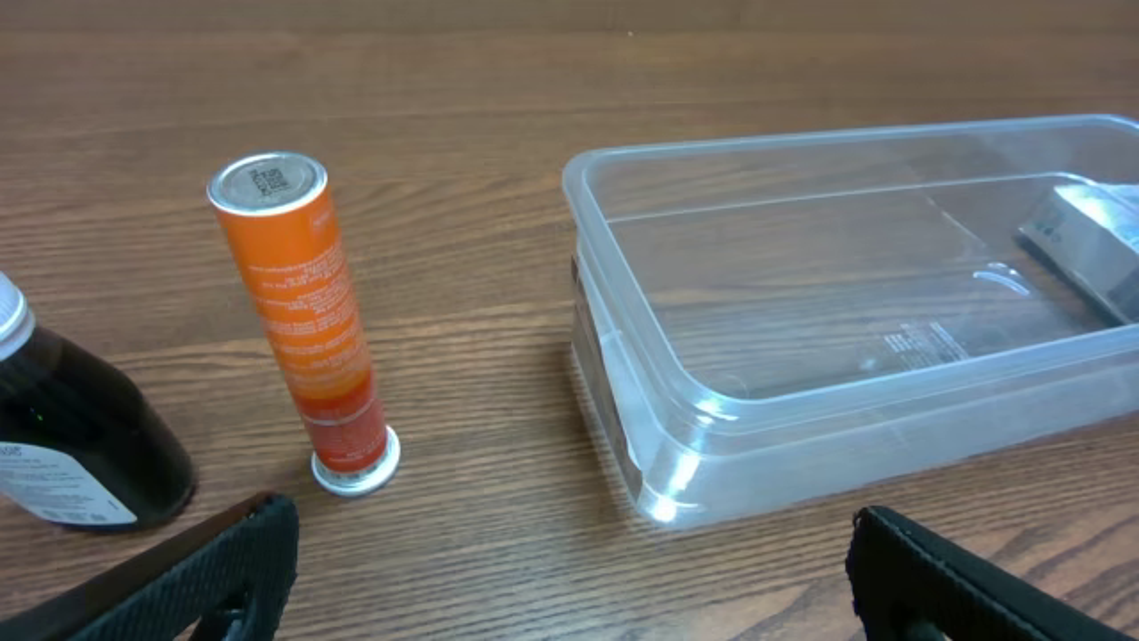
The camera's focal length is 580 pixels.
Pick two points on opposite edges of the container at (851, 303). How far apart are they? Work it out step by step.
Actual size ≈ 16.0 cm
Edges: (848, 132), (872, 480)
Size in the image = √((872 - 848)² + (480 - 132)²) = 349 px
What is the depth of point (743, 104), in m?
0.496
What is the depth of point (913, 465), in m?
0.256
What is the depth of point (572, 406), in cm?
26.7
